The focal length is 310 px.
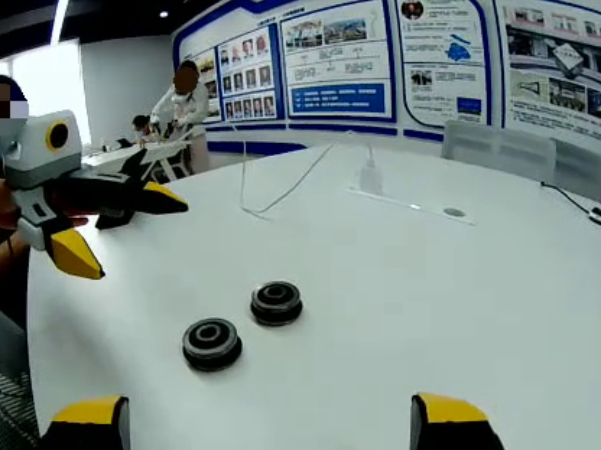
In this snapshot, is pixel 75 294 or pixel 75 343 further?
pixel 75 294

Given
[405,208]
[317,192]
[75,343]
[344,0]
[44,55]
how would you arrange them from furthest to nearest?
1. [44,55]
2. [344,0]
3. [317,192]
4. [405,208]
5. [75,343]

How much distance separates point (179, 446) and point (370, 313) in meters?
0.184

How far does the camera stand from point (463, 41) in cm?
155.4

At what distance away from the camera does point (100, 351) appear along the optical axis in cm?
20.4

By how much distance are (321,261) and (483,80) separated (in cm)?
199.0

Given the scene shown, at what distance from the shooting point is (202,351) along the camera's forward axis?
0.621ft

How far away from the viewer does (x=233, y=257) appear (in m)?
0.361

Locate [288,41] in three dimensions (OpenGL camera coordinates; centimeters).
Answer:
(-7.1, 171.4, -247.1)

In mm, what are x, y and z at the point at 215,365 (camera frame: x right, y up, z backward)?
(-58, -98, -191)

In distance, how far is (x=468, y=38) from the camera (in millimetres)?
1517

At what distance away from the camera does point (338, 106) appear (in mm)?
2431

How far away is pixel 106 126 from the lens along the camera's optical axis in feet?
11.243

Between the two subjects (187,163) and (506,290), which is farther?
(187,163)

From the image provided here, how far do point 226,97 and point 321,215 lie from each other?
3.284 metres

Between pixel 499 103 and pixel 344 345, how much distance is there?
2.068 meters

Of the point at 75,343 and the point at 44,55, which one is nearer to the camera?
the point at 75,343

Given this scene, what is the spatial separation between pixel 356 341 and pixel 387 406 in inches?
2.55

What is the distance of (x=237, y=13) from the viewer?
270.1cm

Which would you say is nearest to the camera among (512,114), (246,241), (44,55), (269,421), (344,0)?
(269,421)

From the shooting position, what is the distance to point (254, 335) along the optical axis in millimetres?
232

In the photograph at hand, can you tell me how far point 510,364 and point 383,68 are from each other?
7.576 feet

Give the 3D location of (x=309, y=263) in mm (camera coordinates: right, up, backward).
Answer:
(11, -43, -342)
